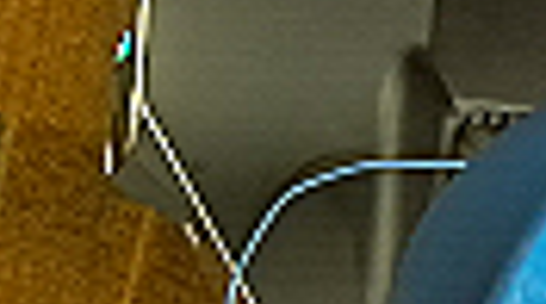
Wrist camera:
Operator: What's the depth to the point at (120, 195), in mm? No need to be exact.
Robot: 711 millimeters.
Operator: Nearer to camera: the point at (15, 108), or the point at (158, 164)?
Robot: The point at (158, 164).
Operator: How far from the point at (120, 195) is the point at (344, 96), in mm? No need to be exact.
Robot: 380 millimeters.
Operator: The point at (300, 207) vs the point at (65, 133): is the first one farther from the camera?
Robot: No.
Operator: Distance to the point at (3, 83) exceeds distance to the point at (344, 96) by how much, in mm? No need to be exact.
Robot: 221 millimeters.
Operator: I'd like to know the distance between the point at (158, 164) and the point at (15, 108). I need it in mm. No need to be exact.
Robot: 338 millimeters.
